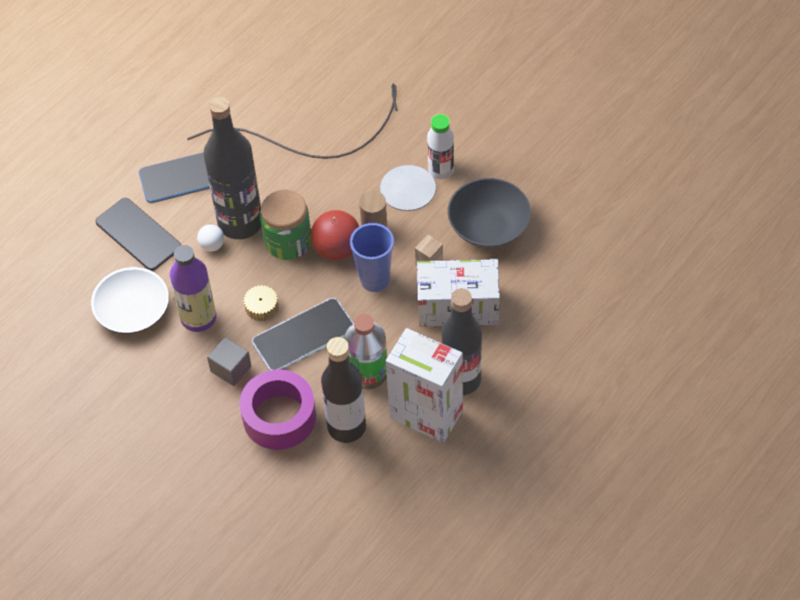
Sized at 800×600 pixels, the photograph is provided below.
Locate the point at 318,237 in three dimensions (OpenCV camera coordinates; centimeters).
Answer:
(-13.0, -9.9, 290.9)

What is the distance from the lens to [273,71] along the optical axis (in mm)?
3179

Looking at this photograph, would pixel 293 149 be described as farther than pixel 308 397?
Yes

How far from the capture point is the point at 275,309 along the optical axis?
289.9 cm

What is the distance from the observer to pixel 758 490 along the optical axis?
270.9cm

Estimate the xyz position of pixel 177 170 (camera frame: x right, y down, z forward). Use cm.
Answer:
(-37.2, -21.6, 305.7)

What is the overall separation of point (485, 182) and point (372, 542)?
65.3 centimetres

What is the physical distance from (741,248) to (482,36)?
0.613 meters

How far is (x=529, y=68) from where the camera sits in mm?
3164

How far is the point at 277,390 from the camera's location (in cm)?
280.8

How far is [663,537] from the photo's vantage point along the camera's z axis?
2.672 meters

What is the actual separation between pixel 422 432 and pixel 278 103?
2.275 ft

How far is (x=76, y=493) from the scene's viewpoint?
2.741 m

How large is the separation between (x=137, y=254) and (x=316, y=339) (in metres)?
0.339

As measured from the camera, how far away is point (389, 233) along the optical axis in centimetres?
285.0

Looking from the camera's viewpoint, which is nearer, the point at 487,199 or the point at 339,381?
the point at 339,381

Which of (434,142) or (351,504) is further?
(434,142)

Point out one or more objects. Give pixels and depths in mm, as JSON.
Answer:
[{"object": "ball", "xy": [210, 238], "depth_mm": 2942}, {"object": "box", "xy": [425, 385], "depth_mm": 2649}]
